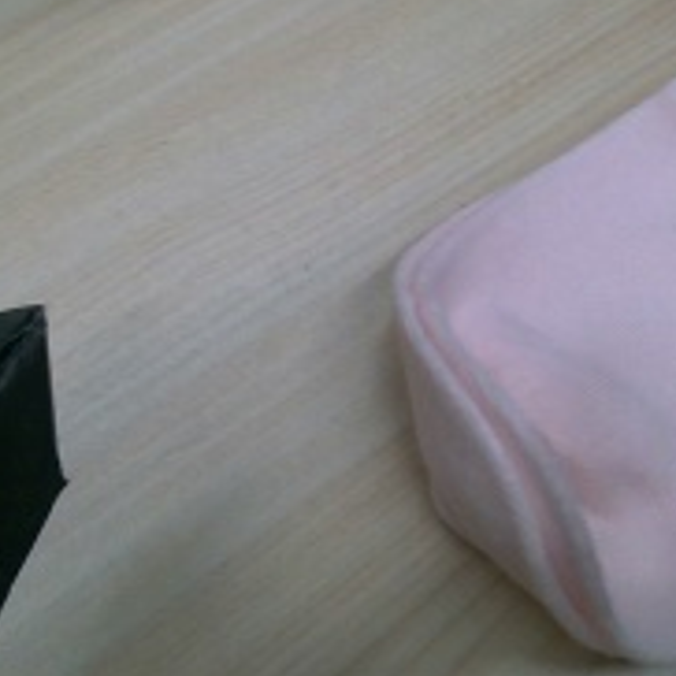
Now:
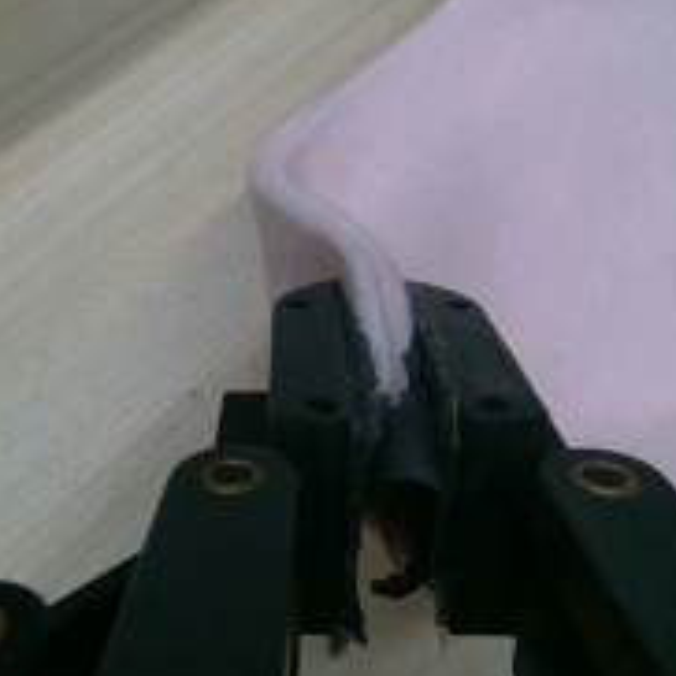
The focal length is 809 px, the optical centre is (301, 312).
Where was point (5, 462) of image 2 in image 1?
[323, 120]
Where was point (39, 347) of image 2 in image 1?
[344, 49]
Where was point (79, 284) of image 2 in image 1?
[373, 13]
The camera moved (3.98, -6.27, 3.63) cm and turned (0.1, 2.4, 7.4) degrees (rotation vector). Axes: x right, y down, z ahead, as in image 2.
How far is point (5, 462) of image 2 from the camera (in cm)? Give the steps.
Match in image 1: (323, 120)
Lens distortion: small
With the camera's turn undone = (323, 120) rotated by (-0.1, -2.4, -7.4) degrees = (264, 122)
Parallax in y = 122 − 462 = -340 px
Pixels from centre = 122 − 312 = -190 px
Depth = (focal length × move down − pixels from centre × move ahead) ÷ parallax = (809 × (-6.27) − (-190) × 3.63) ÷ (-340) = (-5072.43 − (-689.7)) ÷ (-340) = -4382.73 ÷ (-340) = 12.9 cm
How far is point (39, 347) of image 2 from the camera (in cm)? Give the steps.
Match in image 1: (344, 49)
Lens distortion: small
With the camera's turn undone = (344, 49) rotated by (-0.1, -2.4, -7.4) degrees = (276, 50)
Parallax in y = 50 − 347 = -297 px
Pixels from centre = 50 − 312 = -262 px
Depth = (focal length × move down − pixels from centre × move ahead) ÷ parallax = (809 × (-6.27) − (-262) × 3.63) ÷ (-297) = (-5072.43 − (-951.06)) ÷ (-297) = -4121.37 ÷ (-297) = 13.9 cm
